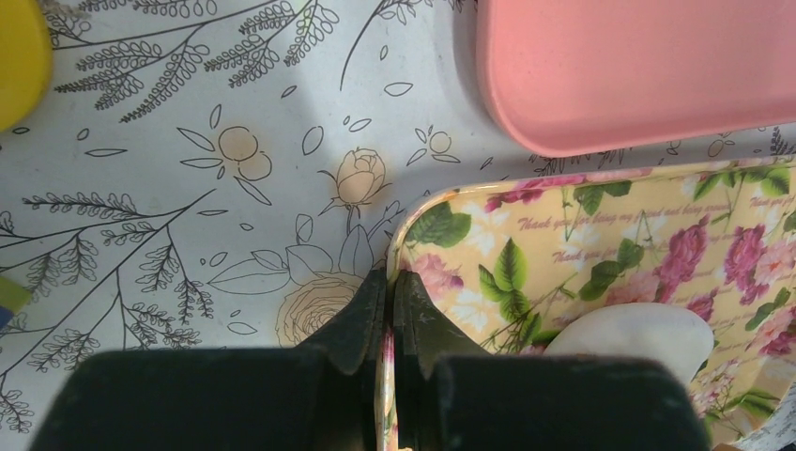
1. If the smooth white dough at (662, 333) were slid sideways to the nearer side edge of the photo, which edge would it reach, left or right?
right
2. For a person standing where the camera is and facing the same way, which hand, right or left, is farther from the floral tray at (531, 251)?
left
